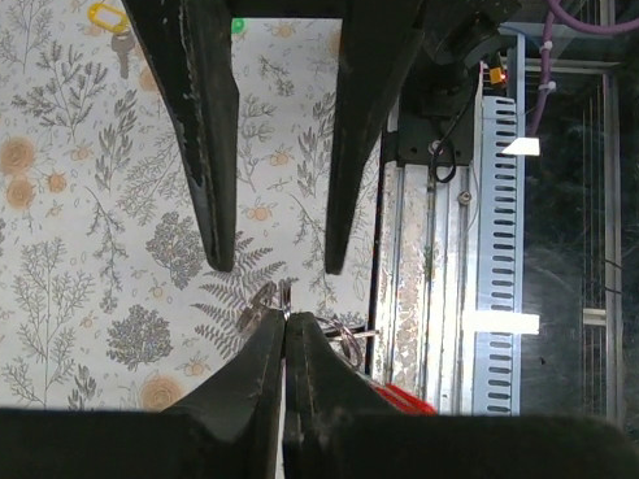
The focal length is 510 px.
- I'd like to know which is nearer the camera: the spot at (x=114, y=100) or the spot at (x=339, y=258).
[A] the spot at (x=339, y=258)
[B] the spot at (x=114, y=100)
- [A] the spot at (x=339, y=258)
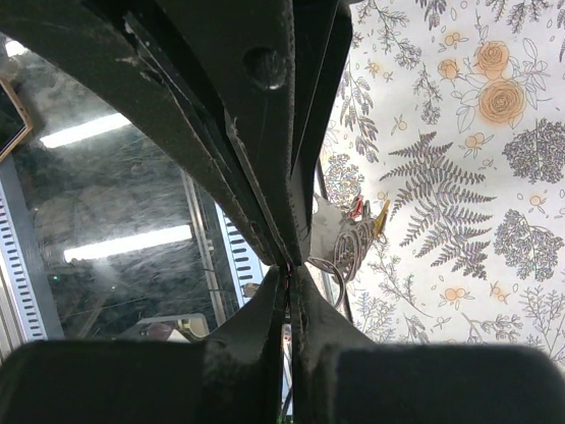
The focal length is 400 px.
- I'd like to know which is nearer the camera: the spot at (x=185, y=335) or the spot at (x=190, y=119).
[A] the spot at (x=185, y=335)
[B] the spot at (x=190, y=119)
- [B] the spot at (x=190, y=119)
